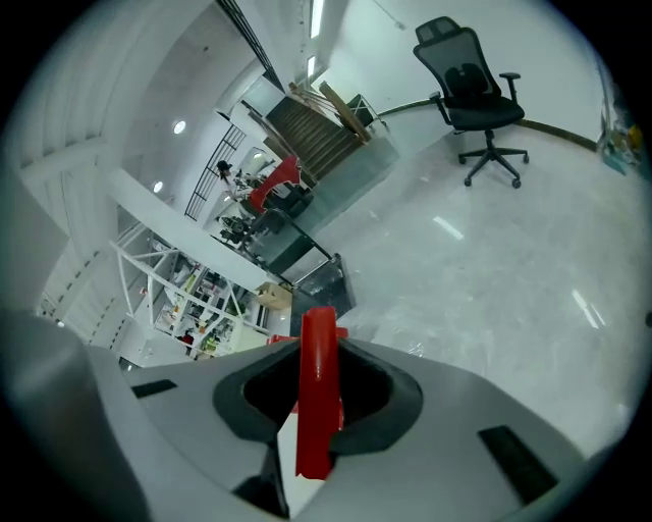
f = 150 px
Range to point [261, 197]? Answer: 2.033 metres
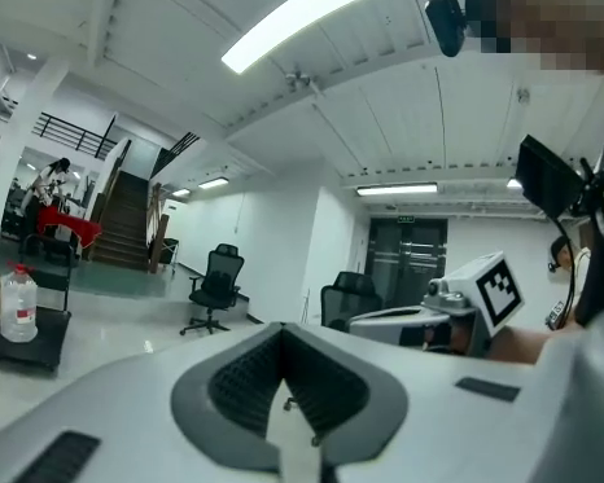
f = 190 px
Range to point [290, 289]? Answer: 2.877 metres
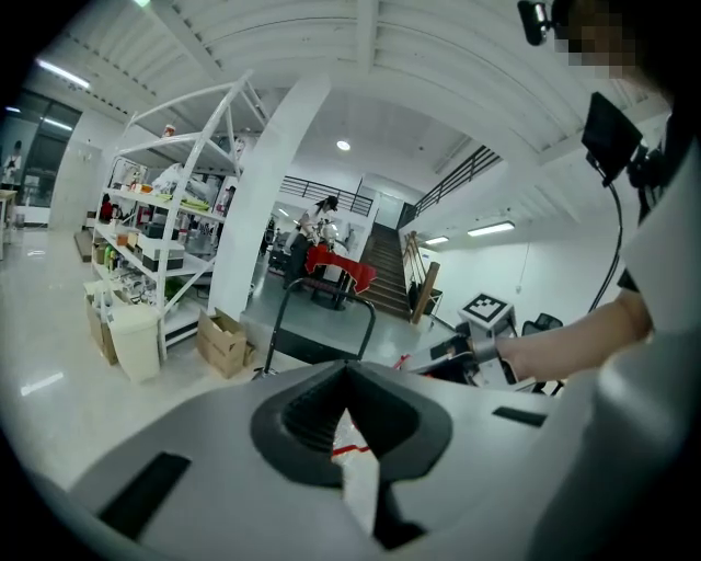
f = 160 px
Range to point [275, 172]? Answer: 1.097 metres
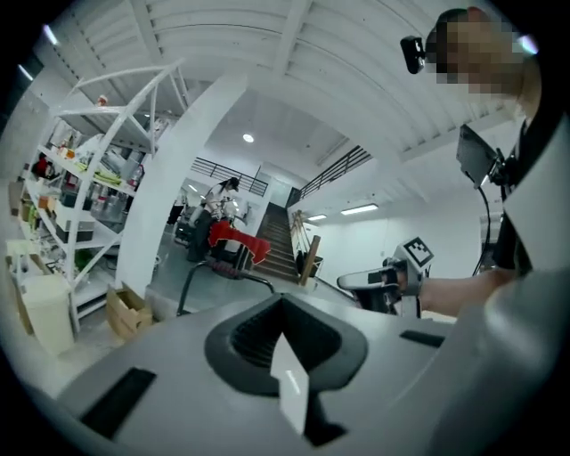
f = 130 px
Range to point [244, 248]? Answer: 2.259 metres
